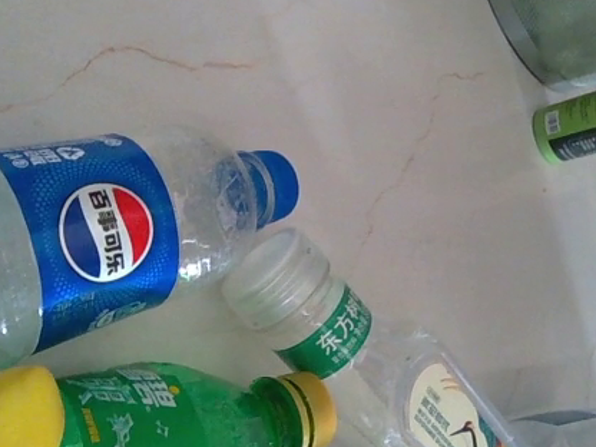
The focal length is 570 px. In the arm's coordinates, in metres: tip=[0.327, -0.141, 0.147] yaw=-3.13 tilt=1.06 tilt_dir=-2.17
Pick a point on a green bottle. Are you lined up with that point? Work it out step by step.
Green bottle: at (158, 443)
Where the gripper would land if lowered straight down: (123, 392)
Gap right in the image ≈ 0.007 m
Gap up in the image ≈ -0.012 m
Image right, in the arm's axes = (cos(yaw), sin(yaw)) = (cos(-3.13), sin(-3.13)) = (-1.000, -0.012)
Image up, in the arm's axes = (-sin(yaw), cos(yaw)) = (0.012, -1.000)
Move = gap right · image right + gap up · image up = 0.007 · (-1.000, -0.012) + (-0.012) · (0.012, -1.000) = (-0.007, 0.012) m
Target = tip + move = (0.327, -0.141) + (-0.007, 0.012) = (0.320, -0.129) m
Length of the move = √((-0.007)² + 0.012²) = 0.014 m
Lined up (within 0.02 m)? 0.014 < 0.02, so yes
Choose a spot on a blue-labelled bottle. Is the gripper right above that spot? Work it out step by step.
Blue-labelled bottle: at (43, 257)
Where the gripper would land if lowered straight down: (123, 392)
Gap right in the image ≈ -0.027 m
Gap up in the image ≈ 0.031 m
Image right, in the arm's axes = (cos(yaw), sin(yaw)) = (cos(-3.13), sin(-3.13)) = (-1.000, -0.012)
Image up, in the arm's axes = (-sin(yaw), cos(yaw)) = (0.012, -1.000)
Move = gap right · image right + gap up · image up = -0.027 · (-1.000, -0.012) + 0.031 · (0.012, -1.000) = (0.027, -0.031) m
Target = tip + move = (0.327, -0.141) + (0.027, -0.031) = (0.354, -0.172) m
Length of the move = √(0.027² + (-0.031)²) = 0.041 m
Lined up (within 0.02 m)? 0.041 ≥ 0.02, so no
